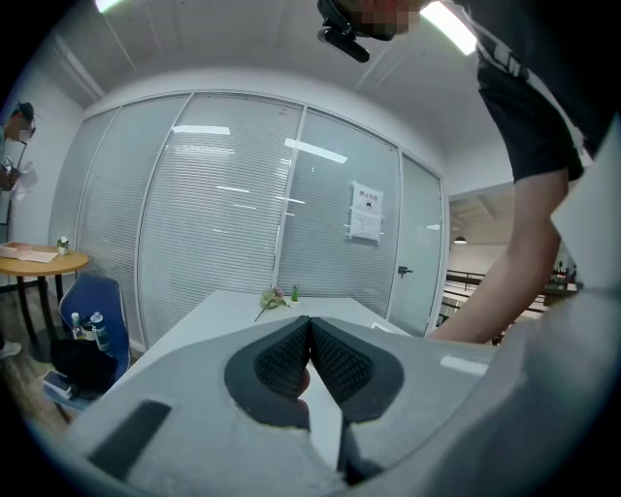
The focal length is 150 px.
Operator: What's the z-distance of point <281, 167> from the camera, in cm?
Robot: Approximately 98.5 cm.
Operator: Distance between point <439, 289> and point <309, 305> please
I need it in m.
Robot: Approximately 1.907 m.
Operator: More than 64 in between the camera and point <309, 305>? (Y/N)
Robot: N.
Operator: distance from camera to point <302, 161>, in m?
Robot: Approximately 1.029 m.
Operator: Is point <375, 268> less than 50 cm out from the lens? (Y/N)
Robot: N.
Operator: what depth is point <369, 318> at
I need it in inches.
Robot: Approximately 29.3 in.
